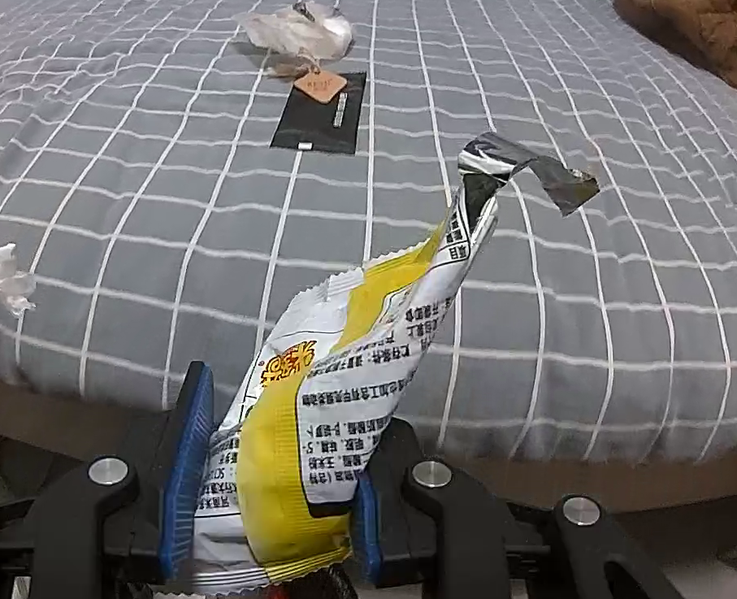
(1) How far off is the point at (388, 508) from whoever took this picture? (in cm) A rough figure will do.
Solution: 8 cm
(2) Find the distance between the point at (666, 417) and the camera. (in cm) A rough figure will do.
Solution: 26 cm
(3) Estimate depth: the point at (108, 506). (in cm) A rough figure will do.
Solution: 7 cm
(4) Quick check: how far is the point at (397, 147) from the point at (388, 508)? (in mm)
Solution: 305 mm
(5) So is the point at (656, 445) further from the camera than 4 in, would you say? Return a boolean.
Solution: True
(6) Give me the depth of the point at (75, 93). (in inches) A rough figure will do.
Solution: 14 in
